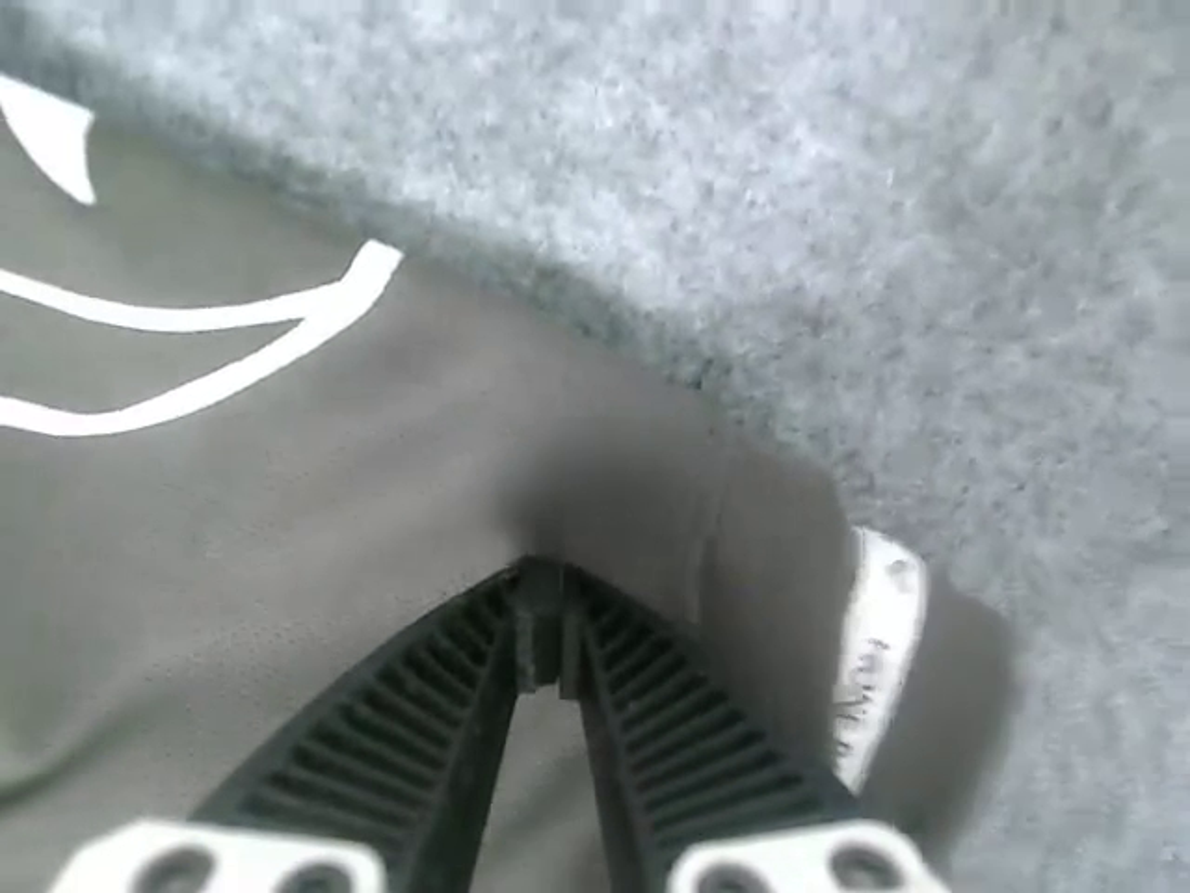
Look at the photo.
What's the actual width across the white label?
1.2 cm
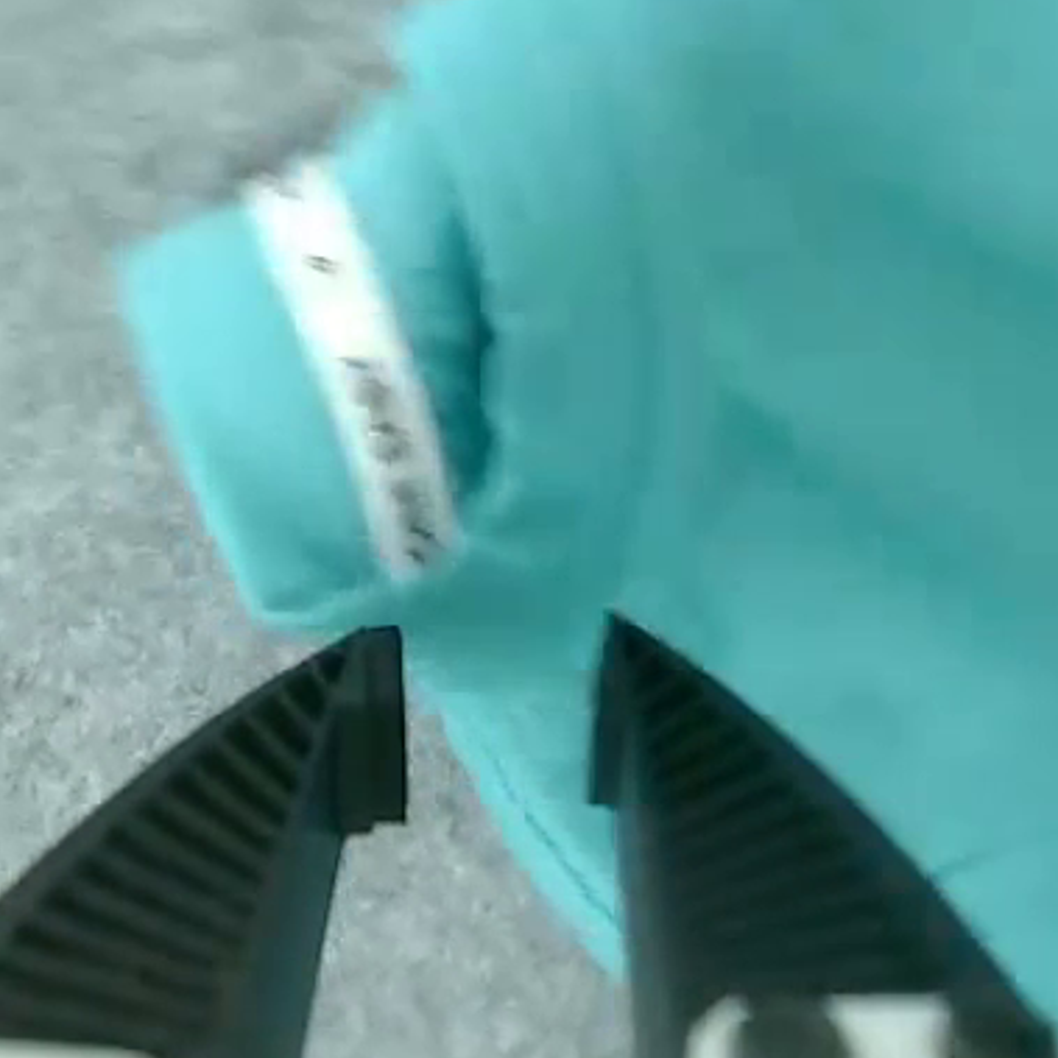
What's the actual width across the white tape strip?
1.1 cm
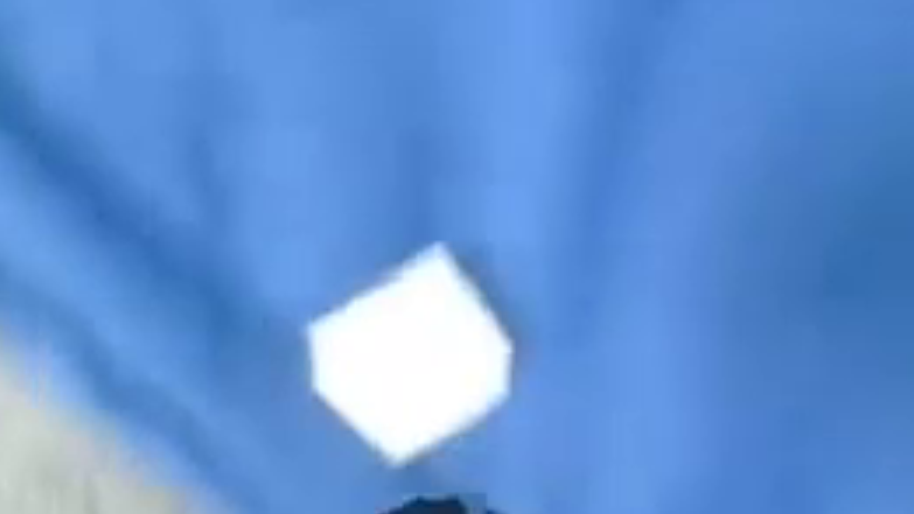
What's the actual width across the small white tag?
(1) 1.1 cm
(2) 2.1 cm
2
